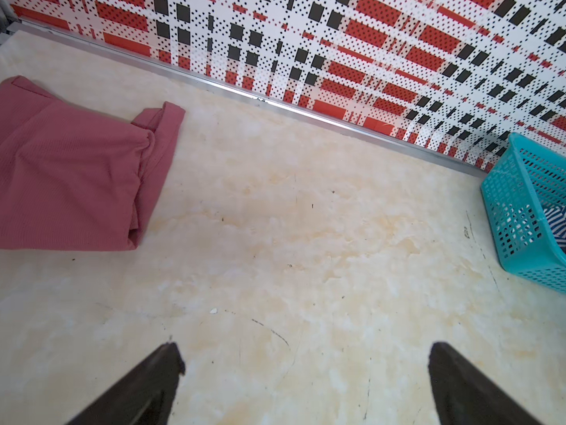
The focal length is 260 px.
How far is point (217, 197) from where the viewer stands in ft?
1.143

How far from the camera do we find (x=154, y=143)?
32.1 centimetres

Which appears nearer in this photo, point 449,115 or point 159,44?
point 159,44

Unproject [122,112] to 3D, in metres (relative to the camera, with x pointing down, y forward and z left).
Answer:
(-0.127, 0.369, 0.217)

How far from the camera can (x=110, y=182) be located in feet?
0.933

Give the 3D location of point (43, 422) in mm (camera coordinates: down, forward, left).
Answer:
(150, 215, 182)

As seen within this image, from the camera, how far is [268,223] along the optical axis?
1.151 ft

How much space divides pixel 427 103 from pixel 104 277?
573 millimetres

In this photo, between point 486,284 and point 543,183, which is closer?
point 486,284

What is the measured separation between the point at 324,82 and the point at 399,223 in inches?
10.77

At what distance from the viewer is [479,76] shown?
0.442 m

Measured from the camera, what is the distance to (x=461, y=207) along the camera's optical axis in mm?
483

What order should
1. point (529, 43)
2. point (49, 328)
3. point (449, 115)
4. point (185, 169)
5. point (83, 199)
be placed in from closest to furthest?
point (49, 328)
point (83, 199)
point (185, 169)
point (529, 43)
point (449, 115)

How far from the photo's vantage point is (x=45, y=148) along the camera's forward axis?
28.0cm

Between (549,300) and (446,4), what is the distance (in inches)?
19.38

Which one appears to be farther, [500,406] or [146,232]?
[146,232]

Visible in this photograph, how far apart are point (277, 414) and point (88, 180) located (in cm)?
28.6

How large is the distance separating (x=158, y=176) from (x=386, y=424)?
0.369 meters

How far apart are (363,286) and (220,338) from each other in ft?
0.615

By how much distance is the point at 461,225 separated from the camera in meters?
0.458

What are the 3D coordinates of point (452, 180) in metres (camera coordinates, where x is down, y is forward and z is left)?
(-0.063, 0.520, -0.352)

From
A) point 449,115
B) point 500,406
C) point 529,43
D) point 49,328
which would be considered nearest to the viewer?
point 500,406

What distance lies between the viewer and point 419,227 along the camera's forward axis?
0.425 metres
